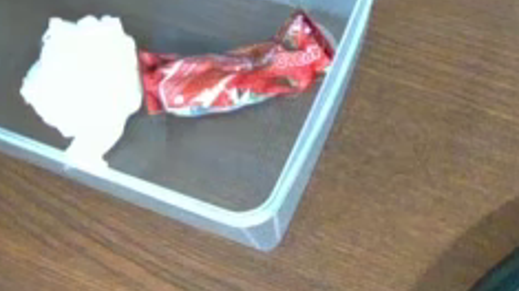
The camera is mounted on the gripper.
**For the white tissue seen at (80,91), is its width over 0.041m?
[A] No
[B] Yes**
[B] Yes

